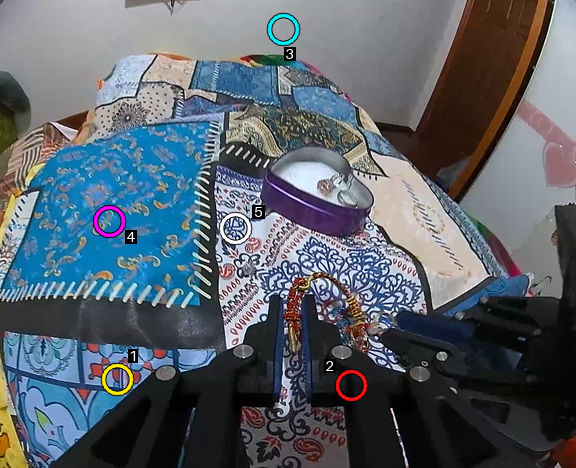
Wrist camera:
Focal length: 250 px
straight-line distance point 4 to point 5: 0.113 m
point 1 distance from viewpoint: 0.106 m
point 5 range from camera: 0.217 m
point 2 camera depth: 0.063 m
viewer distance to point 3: 1.116 m
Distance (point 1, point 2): 0.135 m
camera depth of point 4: 0.169 m
